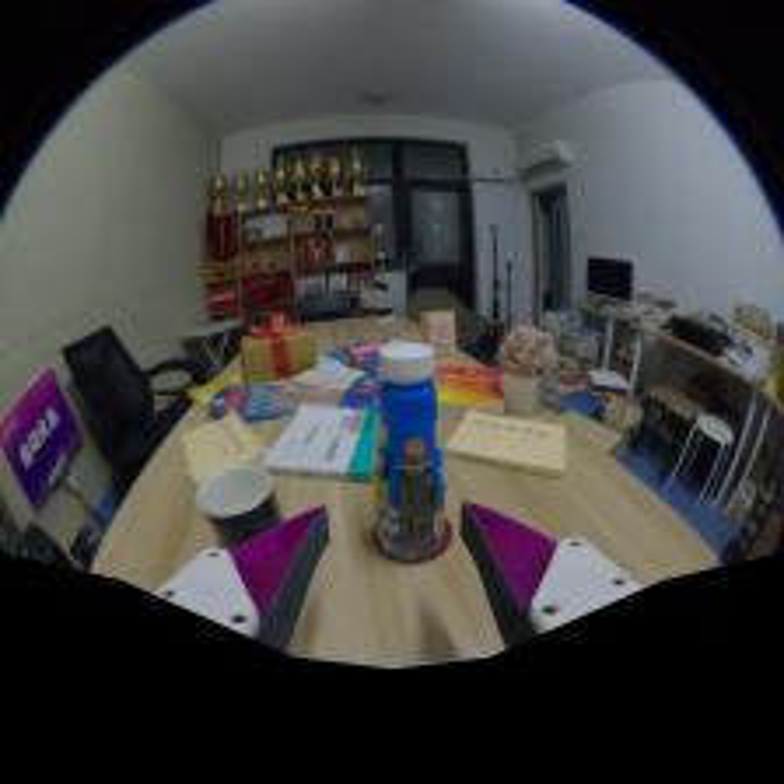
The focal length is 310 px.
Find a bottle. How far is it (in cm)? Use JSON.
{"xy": [411, 460], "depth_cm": 23.1}
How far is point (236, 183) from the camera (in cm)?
235.8
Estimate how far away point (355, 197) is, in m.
2.629
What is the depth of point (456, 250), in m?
3.261
